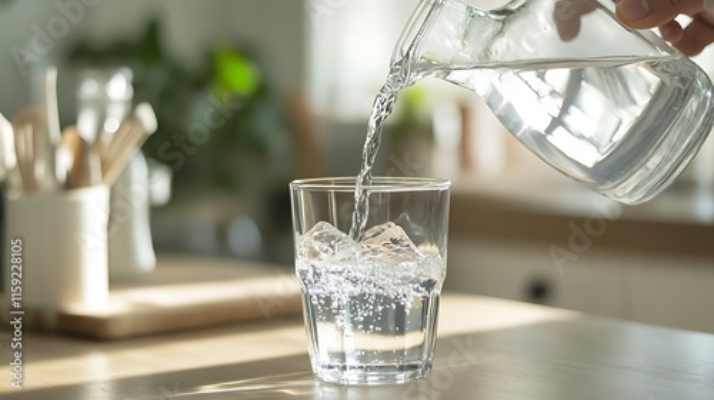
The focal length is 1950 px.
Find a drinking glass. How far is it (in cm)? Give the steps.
Position in the image: (370, 276)
Edges: (370, 383), (371, 179)
Apparent size = √((371 − 370)² + (383 − 179)²) = 204 px
Real size ≈ 11.3 cm
Distance = focal length × real size / apparent size = 1950 × 11.3 / 204 = 108.0 cm
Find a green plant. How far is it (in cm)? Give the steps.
Position in the image: (199, 107)
Edges: (79, 42), (282, 159)
Apparent size = √((282 − 79)² + (159 − 42)²) = 234 px
Real size ≈ 30.7 cm
Distance = focal length × real size / apparent size = 1950 × 30.7 / 234 = 255.8 cm
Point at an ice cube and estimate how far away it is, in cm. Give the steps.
Position in the image: (389, 243)
Edges: (363, 237), (420, 252)
Apparent size = √((420 − 363)² + (252 − 237)²) = 59 px
Real size ≈ 3.2 cm
Distance = focal length × real size / apparent size = 1950 × 3.2 / 59 = 105.8 cm
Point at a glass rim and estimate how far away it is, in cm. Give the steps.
Position in the image: (373, 185)
Edges: (290, 183), (450, 183)
Apparent size = 450 − 290 = 160 px
Real size ≈ 9.1 cm
Distance = focal length × real size / apparent size = 1950 × 9.1 / 160 = 110.9 cm
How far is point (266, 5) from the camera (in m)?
2.843
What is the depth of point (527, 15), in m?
1.148
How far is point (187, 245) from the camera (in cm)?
266.9
